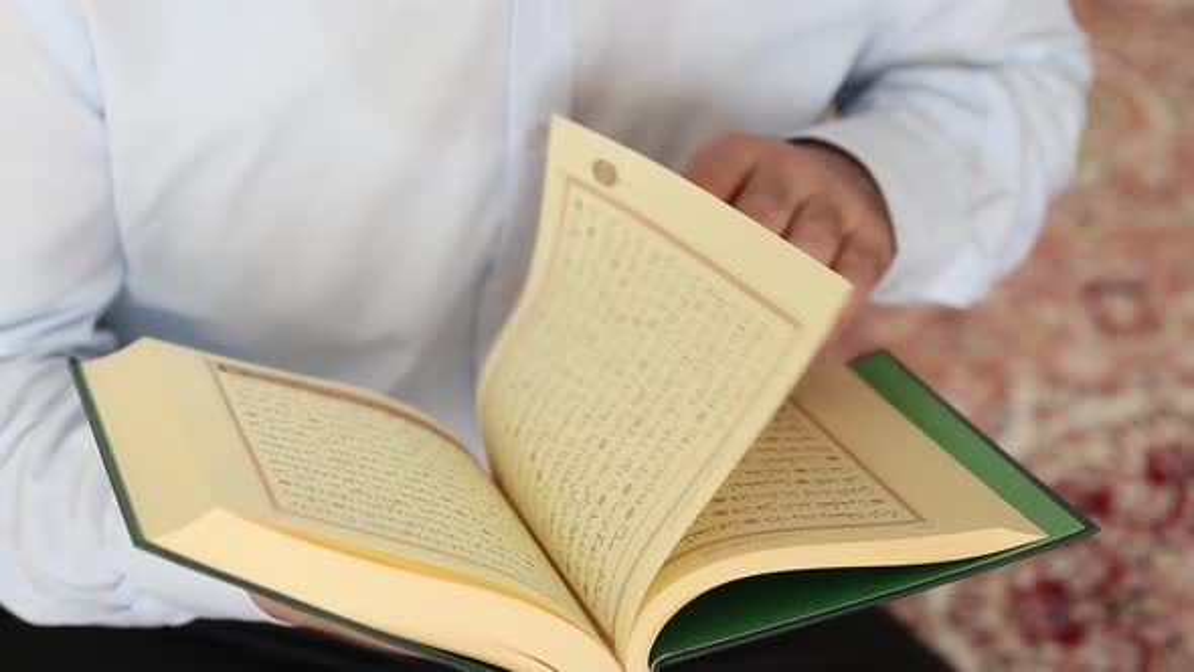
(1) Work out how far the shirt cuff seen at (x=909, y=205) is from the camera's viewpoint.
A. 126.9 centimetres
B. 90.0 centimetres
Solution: B.
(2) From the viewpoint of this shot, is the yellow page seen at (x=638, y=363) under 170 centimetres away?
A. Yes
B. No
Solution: A.
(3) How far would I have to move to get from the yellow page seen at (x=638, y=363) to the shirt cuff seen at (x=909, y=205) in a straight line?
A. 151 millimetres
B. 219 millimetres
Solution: B.
